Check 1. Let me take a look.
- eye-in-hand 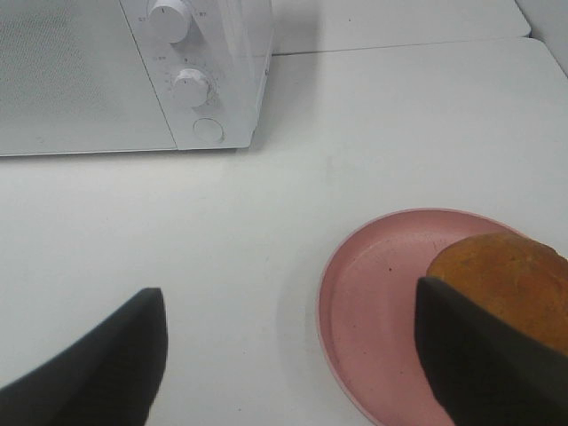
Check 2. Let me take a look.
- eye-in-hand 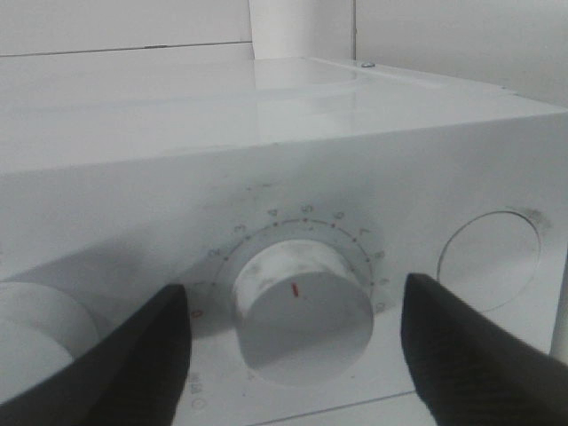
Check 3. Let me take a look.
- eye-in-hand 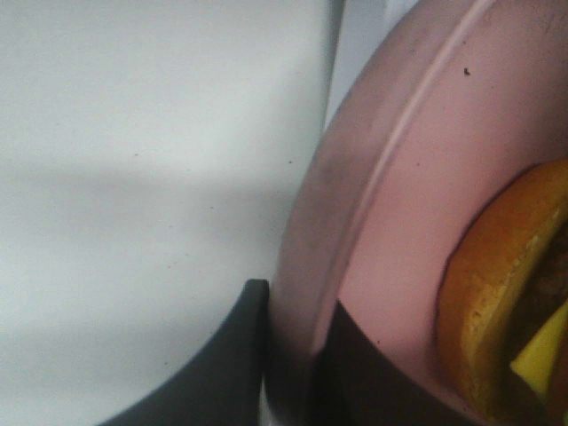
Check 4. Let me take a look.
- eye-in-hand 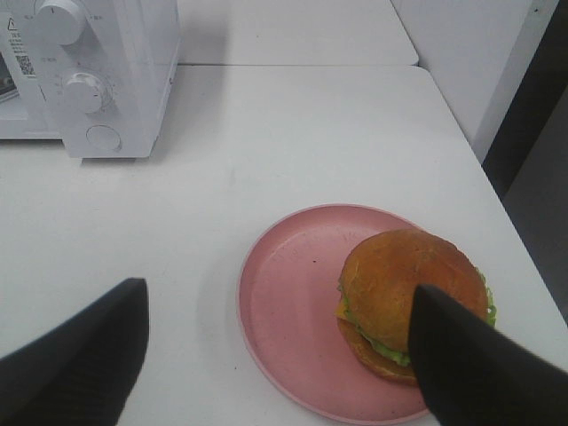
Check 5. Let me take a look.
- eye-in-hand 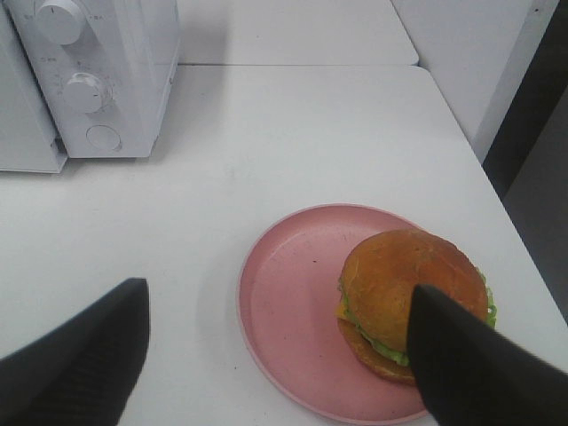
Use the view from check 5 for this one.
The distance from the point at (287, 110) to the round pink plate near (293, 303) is 311 mm.
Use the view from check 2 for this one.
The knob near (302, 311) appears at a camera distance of 96 mm.
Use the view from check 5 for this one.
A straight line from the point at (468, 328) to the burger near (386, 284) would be 216 mm long.
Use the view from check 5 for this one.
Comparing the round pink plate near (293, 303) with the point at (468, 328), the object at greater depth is the round pink plate near (293, 303).
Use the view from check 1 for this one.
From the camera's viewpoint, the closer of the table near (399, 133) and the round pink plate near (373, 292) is the round pink plate.
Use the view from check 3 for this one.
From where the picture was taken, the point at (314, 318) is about 79 mm away.
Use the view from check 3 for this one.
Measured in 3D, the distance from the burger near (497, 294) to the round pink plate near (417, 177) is 42 mm.
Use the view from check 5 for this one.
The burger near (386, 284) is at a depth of 304 mm.
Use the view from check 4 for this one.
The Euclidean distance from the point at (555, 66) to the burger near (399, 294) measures 428 mm.
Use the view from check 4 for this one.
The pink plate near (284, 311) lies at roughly 390 mm from the camera.
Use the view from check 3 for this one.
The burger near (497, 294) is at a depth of 130 mm.
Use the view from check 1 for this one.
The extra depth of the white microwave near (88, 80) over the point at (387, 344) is 116 mm.
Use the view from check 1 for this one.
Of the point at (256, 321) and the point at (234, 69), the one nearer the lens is the point at (256, 321).
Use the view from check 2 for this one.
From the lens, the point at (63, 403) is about 73 mm away.
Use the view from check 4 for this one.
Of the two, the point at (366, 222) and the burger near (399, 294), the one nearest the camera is the burger near (399, 294).
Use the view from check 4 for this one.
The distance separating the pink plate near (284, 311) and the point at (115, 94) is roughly 279 mm.
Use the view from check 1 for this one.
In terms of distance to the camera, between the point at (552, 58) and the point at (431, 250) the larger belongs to the point at (552, 58).
